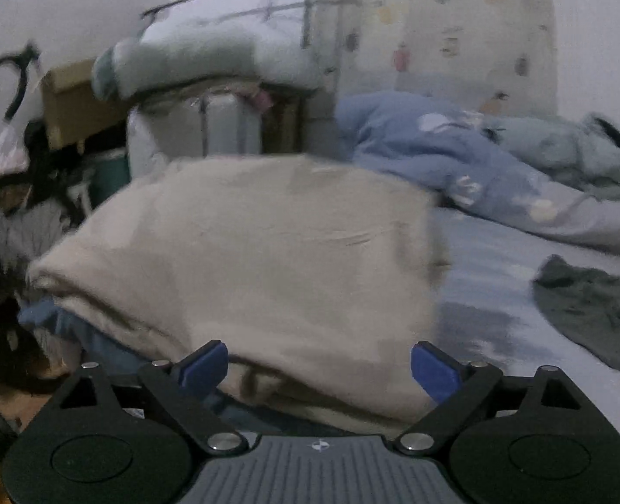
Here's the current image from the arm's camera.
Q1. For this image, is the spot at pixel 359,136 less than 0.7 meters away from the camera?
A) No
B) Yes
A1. A

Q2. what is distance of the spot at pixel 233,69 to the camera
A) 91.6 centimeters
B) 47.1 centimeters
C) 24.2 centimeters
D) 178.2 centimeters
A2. A

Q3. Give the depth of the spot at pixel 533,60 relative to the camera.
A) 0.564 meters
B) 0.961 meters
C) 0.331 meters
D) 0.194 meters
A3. B

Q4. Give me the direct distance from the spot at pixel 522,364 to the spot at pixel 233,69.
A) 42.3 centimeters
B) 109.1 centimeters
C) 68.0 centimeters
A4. B

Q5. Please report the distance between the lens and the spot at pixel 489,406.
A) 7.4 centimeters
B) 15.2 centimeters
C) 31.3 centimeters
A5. A

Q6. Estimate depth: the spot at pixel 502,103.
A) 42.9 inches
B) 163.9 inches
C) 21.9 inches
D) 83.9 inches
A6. A

